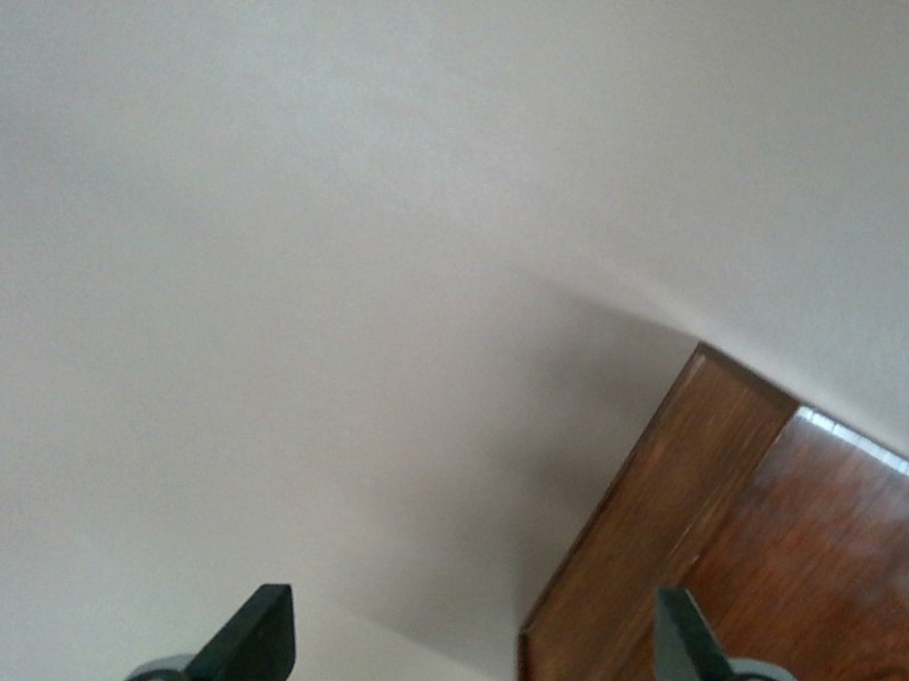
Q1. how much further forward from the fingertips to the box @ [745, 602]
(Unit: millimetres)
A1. 208 mm

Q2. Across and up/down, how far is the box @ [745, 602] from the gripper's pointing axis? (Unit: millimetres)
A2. Right 155 mm; down 90 mm

